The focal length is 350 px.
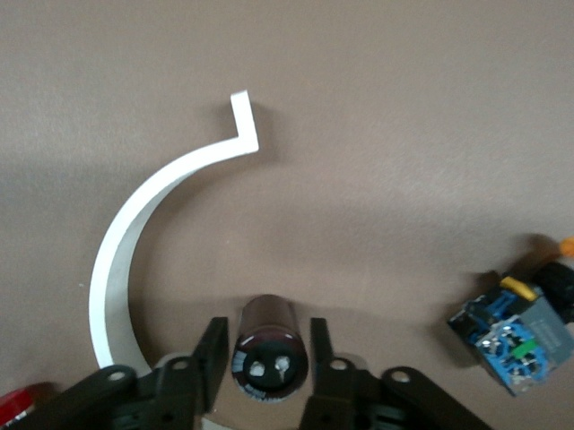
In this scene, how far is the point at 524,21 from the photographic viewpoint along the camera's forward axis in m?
0.17

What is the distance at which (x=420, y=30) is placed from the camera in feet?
0.54

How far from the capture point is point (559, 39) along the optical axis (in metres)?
0.17

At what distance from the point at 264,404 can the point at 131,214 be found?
4.59 inches

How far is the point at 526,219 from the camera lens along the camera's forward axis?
0.574 feet

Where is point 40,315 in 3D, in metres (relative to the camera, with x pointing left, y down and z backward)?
(0.122, 0.048, -0.169)

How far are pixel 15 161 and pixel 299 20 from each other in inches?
5.86

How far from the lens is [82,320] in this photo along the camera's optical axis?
17.0cm

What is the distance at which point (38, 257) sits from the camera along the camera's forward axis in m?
0.17

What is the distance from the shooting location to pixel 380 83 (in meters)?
0.17

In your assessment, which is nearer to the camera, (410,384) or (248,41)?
(410,384)

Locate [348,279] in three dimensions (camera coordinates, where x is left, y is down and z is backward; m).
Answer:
(-0.029, 0.031, -0.175)

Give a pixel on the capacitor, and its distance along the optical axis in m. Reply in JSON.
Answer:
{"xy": [270, 350], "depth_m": 0.127}

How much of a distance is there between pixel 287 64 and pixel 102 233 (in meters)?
0.12

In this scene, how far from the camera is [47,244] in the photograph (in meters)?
0.17

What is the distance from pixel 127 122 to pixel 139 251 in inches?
2.42

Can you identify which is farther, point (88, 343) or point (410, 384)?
point (88, 343)
